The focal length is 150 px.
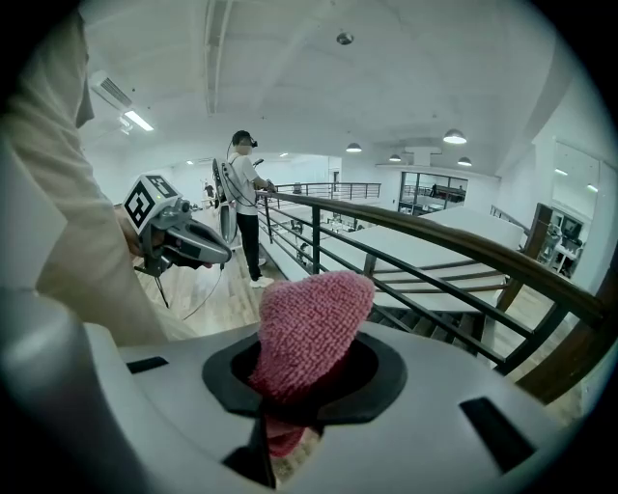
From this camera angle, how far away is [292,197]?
4.532ft

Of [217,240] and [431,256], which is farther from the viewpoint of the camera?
[431,256]

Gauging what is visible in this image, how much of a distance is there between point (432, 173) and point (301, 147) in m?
6.269

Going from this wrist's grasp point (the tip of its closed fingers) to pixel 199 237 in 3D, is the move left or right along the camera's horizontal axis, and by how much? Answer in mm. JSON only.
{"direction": "left", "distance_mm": 164}

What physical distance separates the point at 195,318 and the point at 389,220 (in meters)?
1.871

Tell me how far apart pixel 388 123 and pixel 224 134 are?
5693 mm

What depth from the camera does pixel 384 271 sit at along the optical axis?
236.5 centimetres

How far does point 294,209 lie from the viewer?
18.324 feet

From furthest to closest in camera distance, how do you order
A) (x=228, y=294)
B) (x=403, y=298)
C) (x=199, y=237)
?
(x=228, y=294)
(x=403, y=298)
(x=199, y=237)

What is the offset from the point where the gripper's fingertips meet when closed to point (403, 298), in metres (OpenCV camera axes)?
(0.514, 0.228, 0.547)

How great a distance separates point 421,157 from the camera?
4.470m

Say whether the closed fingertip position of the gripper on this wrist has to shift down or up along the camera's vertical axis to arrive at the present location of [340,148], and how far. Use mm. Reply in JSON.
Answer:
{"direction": "up", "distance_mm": 4241}

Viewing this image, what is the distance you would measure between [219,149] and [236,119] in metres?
1.144

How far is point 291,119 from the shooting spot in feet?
12.761

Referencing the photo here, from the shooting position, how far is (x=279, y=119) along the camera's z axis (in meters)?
3.787

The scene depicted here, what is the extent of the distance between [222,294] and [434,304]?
2.849 meters

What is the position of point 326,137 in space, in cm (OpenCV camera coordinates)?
(83.1, -419.5, 494.1)

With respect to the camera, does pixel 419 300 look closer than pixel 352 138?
Yes

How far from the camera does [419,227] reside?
0.494 metres

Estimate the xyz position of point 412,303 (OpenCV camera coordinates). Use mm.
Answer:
(545, 299, 618)

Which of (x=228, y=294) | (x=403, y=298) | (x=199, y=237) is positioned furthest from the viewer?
(x=228, y=294)

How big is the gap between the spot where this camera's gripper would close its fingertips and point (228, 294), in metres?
1.817

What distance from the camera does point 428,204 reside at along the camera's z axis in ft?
20.366

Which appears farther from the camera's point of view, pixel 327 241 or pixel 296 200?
pixel 327 241

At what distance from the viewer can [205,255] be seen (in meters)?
0.205

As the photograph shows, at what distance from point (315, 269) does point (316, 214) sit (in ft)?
1.708

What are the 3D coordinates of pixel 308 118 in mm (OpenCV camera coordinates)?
(99, -4248, 4004)
